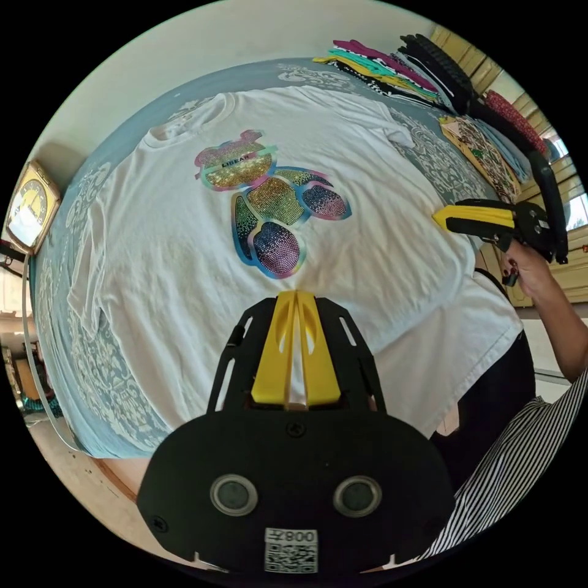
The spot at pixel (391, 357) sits twenty-one centimetres from the camera.
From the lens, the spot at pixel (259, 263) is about twenty-one centimetres away.
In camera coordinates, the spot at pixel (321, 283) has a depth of twenty-two centimetres.
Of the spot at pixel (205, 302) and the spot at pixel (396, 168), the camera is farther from the spot at pixel (396, 168).
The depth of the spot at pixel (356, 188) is twenty-three centimetres.
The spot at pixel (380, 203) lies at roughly twenty-three centimetres from the camera.
